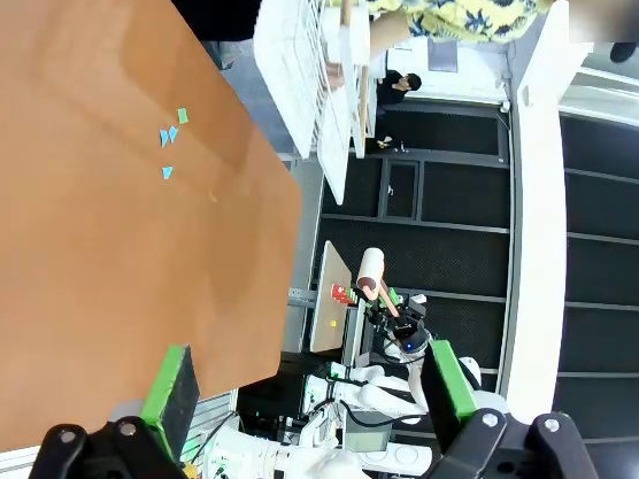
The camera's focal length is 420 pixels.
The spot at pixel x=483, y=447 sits 3.8 inches from the camera.
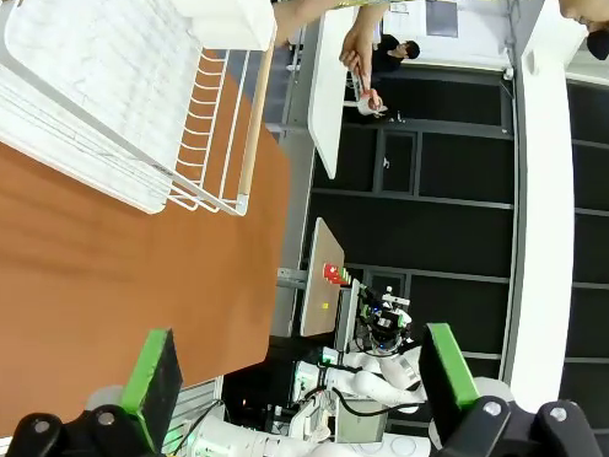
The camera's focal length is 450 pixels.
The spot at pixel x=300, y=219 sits 150.4 inches from the camera.
